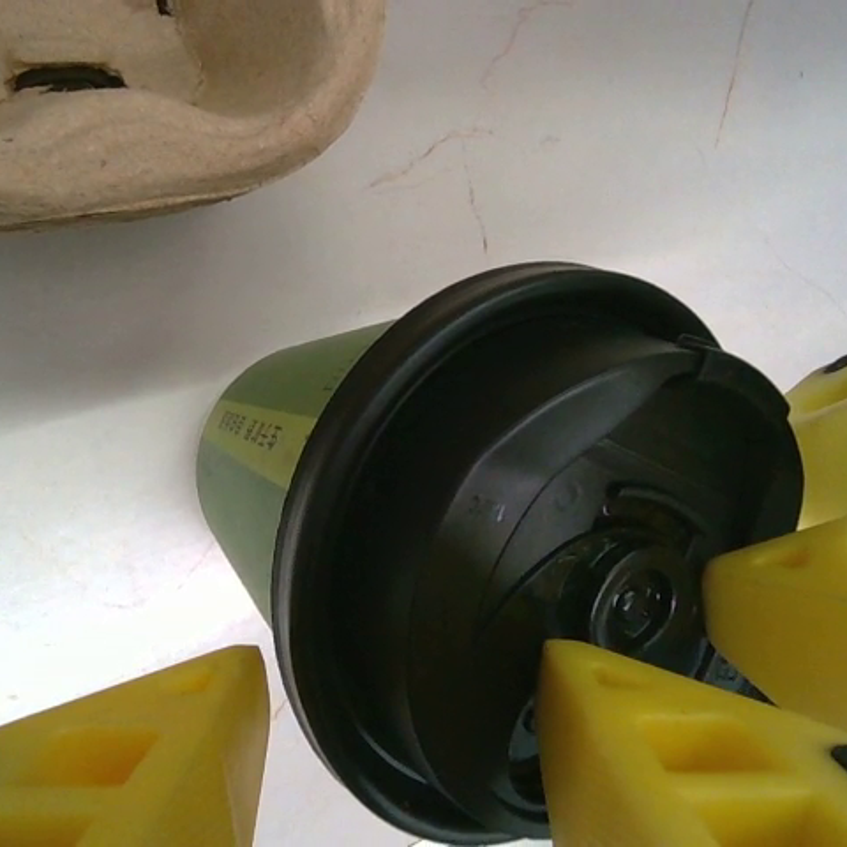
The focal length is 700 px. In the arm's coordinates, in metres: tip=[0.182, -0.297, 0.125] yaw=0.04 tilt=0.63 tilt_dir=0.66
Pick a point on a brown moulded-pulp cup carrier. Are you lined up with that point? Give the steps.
Brown moulded-pulp cup carrier: at (87, 106)
Spot straight below the gripper: (399, 680)
Offset right in the image ~ -0.030 m
Offset up in the image ~ 0.084 m
Image right, in the arm's axes = (cos(yaw), sin(yaw)) = (cos(0.04), sin(0.04)) = (0.999, 0.040)
Image up, in the arm's axes = (-sin(yaw), cos(yaw)) = (-0.040, 0.999)
Move = offset right * image right + offset up * image up = -0.030 * (0.999, 0.040) + 0.084 * (-0.040, 0.999) = (-0.033, 0.083) m
Goal = tip + move = (0.182, -0.297) + (-0.033, 0.083) = (0.149, -0.214) m
Distance to move = sqrt((-0.033)**2 + 0.083**2) = 0.089 m
Lined up (within 0.02 m)? 0.089 >= 0.02, so no
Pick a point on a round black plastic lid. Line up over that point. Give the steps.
Round black plastic lid: at (528, 547)
Spot straight below the gripper: (399, 680)
Offset right in the image ~ 0.014 m
Offset up in the image ~ 0.018 m
Image right, in the arm's axes = (cos(yaw), sin(yaw)) = (cos(0.04), sin(0.04)) = (0.999, 0.040)
Image up, in the arm's axes = (-sin(yaw), cos(yaw)) = (-0.040, 0.999)
Move = offset right * image right + offset up * image up = 0.014 * (0.999, 0.040) + 0.018 * (-0.040, 0.999) = (0.013, 0.019) m
Goal = tip + move = (0.182, -0.297) + (0.013, 0.019) = (0.195, -0.278) m
Distance to move = sqrt(0.013**2 + 0.019**2) = 0.023 m
Lined up to begin with (within 0.02 m)? 0.023 >= 0.02, so no
